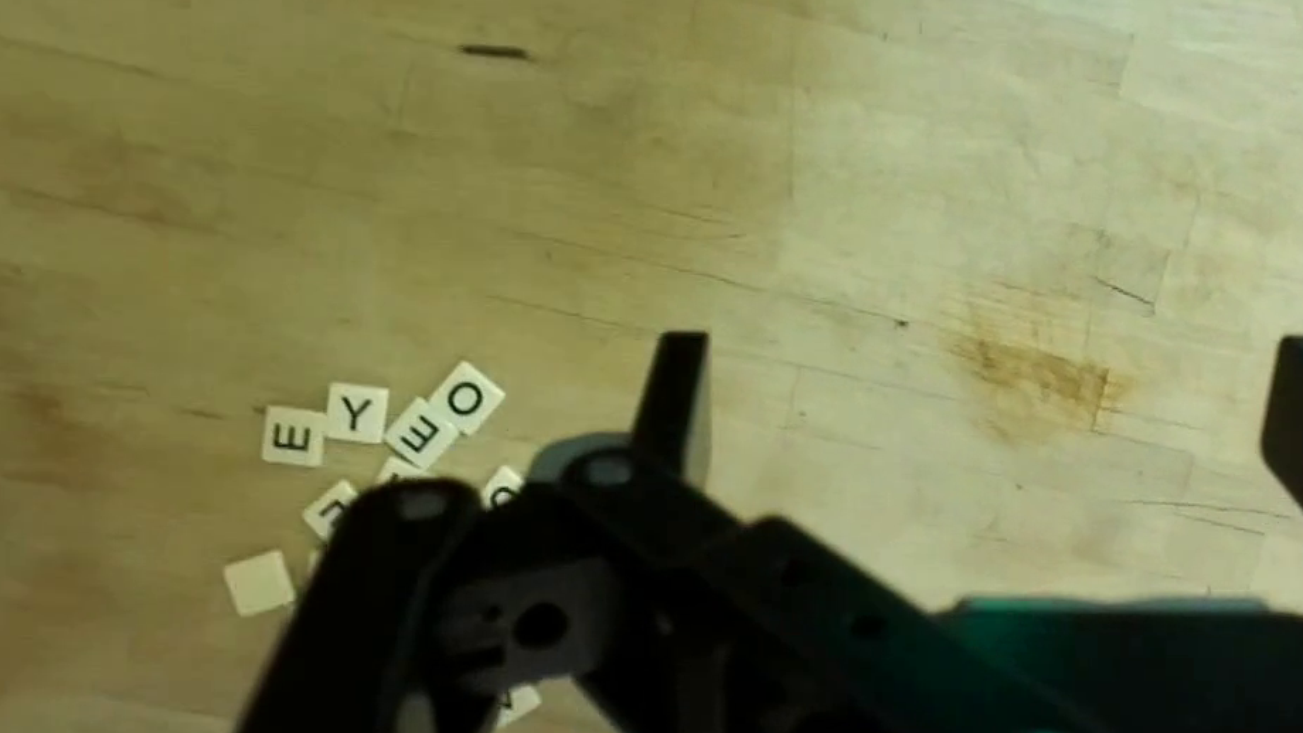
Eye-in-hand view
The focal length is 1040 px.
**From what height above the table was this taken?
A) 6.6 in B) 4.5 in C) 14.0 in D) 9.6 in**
C

